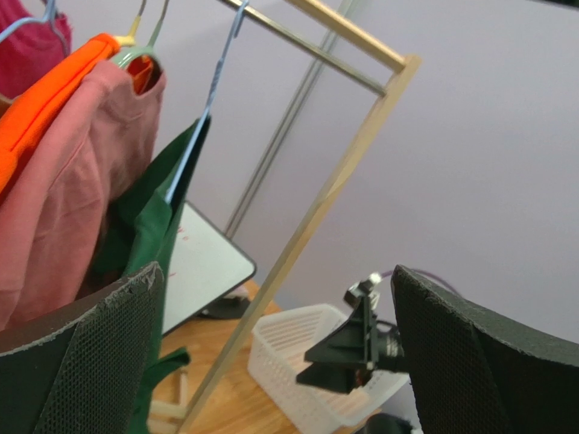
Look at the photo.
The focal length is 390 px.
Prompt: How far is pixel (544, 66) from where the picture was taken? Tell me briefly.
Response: In camera coordinates, pixel (544, 66) has a depth of 81.2cm.

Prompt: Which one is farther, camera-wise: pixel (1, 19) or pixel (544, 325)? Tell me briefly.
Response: Depth comparison of pixel (1, 19) and pixel (544, 325): the farther is pixel (544, 325).

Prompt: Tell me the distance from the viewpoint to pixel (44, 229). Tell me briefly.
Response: Pixel (44, 229) lies at roughly 25.4cm from the camera.

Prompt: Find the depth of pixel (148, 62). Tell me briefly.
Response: From the lens, pixel (148, 62) is about 36.1cm away.

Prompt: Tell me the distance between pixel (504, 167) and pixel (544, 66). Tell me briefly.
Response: The Euclidean distance from pixel (504, 167) to pixel (544, 66) measures 21.4cm.

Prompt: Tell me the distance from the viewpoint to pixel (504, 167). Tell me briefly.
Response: Pixel (504, 167) has a depth from the camera of 84.4cm.

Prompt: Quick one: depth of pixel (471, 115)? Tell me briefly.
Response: The range from the camera to pixel (471, 115) is 88.9cm.

